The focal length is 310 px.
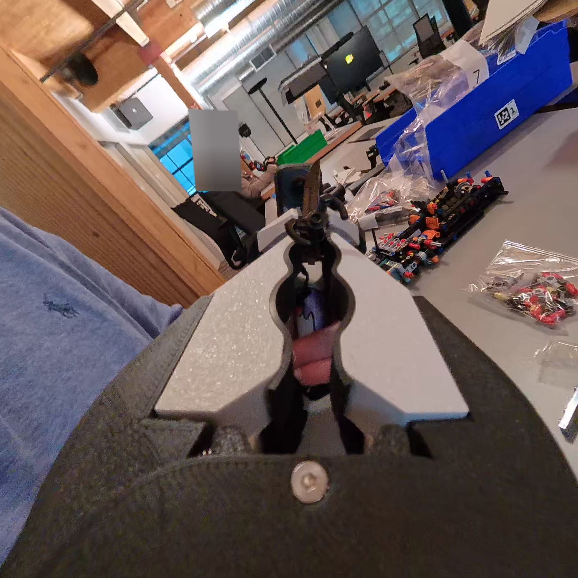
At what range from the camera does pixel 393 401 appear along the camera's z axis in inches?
2.59

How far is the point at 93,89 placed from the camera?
448.3 cm

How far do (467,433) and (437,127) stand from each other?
53.9cm

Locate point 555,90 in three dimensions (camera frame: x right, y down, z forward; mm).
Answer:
(455, -338, 469)

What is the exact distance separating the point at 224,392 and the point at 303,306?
0.17m

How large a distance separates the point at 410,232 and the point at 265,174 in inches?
78.52

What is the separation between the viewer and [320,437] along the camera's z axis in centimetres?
29.6

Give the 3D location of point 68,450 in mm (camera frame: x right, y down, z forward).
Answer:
(-39, 29, 63)

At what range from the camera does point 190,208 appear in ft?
8.21

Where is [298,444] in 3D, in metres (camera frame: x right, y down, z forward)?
(0.013, 0.143, 0.308)

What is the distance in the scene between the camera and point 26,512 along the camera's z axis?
0.596ft

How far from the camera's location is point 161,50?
14.262 ft

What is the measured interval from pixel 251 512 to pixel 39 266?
33.6cm

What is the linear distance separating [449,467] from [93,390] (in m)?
0.26

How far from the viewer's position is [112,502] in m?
0.05

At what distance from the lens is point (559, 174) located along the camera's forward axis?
33.3 centimetres

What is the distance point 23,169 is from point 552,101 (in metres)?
0.96

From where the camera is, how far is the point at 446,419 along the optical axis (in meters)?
0.06
